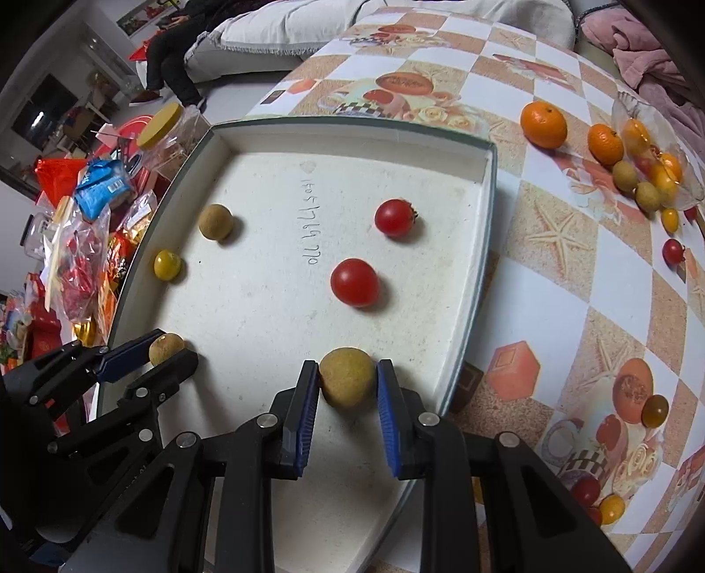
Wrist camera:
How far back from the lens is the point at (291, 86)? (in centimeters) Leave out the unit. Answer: 21.4
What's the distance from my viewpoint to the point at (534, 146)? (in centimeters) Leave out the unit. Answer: 14.1
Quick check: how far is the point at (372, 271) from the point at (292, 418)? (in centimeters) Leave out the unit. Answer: 7.6
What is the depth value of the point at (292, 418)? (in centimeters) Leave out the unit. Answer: 7.7
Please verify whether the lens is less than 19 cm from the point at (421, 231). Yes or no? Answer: Yes
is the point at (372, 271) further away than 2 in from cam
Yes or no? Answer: Yes
